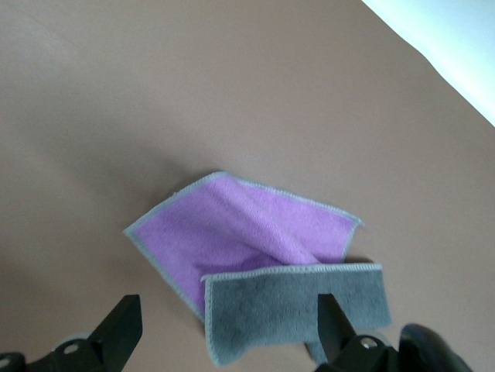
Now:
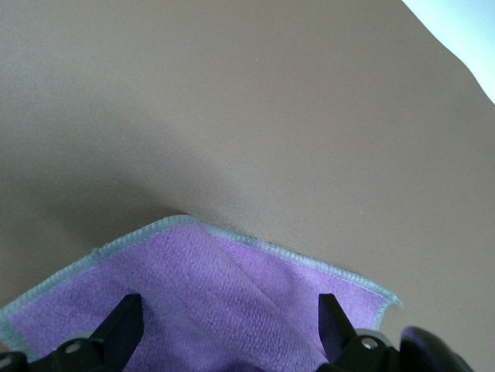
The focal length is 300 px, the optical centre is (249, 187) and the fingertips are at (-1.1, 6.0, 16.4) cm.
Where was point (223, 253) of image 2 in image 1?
[247, 193]
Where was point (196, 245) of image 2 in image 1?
[231, 187]
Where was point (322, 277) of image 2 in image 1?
[311, 208]
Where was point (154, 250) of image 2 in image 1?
[207, 191]
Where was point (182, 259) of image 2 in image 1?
[223, 195]
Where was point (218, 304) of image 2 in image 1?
[244, 219]
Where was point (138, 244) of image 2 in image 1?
[199, 188]
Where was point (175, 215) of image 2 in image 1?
[218, 172]
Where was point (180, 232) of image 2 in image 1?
[221, 181]
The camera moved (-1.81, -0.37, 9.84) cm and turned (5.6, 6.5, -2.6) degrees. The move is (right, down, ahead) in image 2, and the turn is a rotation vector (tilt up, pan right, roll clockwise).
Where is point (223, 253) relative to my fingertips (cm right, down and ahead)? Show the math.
In image 1: (247, 193)
Lens distortion: small
Without the rotation = (247, 193) rotated by (-5.6, -6.5, 2.6) degrees = (212, 222)
Shift in y = 222 - 253 = -31 px
Pixels from centre = 222 - 187 = 35 px
Depth = (focal length * move down - pixels from centre * move ahead) / shift = (300 * (-0.37) - 35 * 9.84) / (-31) = (-111 - 344.4) / (-31) = -455.4 / (-31) = 14.7 cm
Right of the camera = (x - centre x) * depth / focal length = (223 - 249) * 14.7 / 300 = -1.3 cm
Down from the camera = (y - centre y) * depth / focal length = (253 - 187) * 14.7 / 300 = 3.2 cm
Offset = (right, down, depth) - fingertips = (-1.3, 3.2, 14.7) - (-1.1, 6.0, 16.4) = (-0.2, -2.8, -1.7) cm
Is that point where the fingertips would close? no
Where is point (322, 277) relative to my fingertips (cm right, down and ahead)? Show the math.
In image 1: (311, 208)
Lens distortion: small
Without the rotation = (311, 208) rotated by (-5.6, -6.5, 2.6) degrees = (275, 239)
Shift in x = 275 - 322 = -47 px
Pixels from centre = 275 - 249 = 26 px
Depth = (focal length * move right - pixels from centre * move ahead) / shift = (300 * (-1.81) - 26 * 9.84) / (-47) = (-543 - 255.84) / (-47) = -798.84 / (-47) = 17.0 cm
Right of the camera = (x - centre x) * depth / focal length = (322 - 249) * 17.0 / 300 = 4.1 cm
Down from the camera = (y - centre y) * depth / focal length = (277 - 187) * 17.0 / 300 = 5.1 cm
Offset = (right, down, depth) - fingertips = (4.1, 5.1, 17.0) - (-1.1, 6.0, 16.4) = (5.2, -0.9, 0.6) cm
Is that point where the fingertips would close? no
